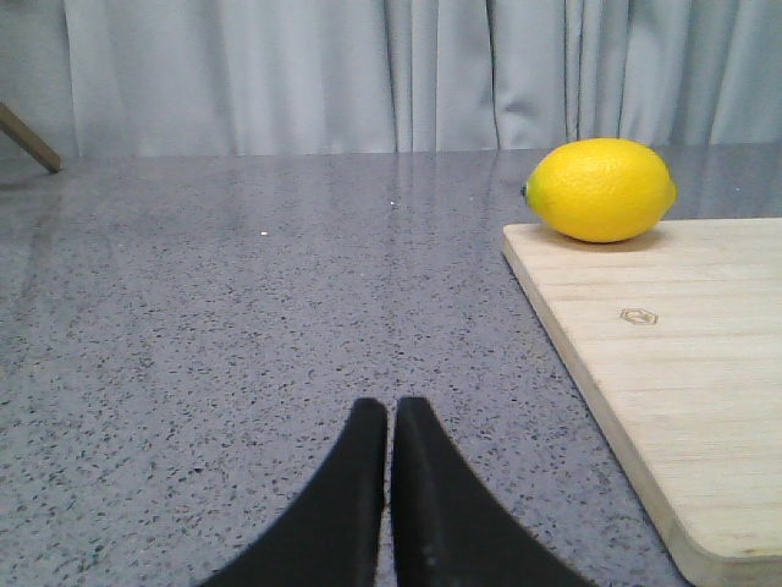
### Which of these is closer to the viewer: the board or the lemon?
board

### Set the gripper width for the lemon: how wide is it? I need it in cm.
6.2

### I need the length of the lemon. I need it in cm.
8.8

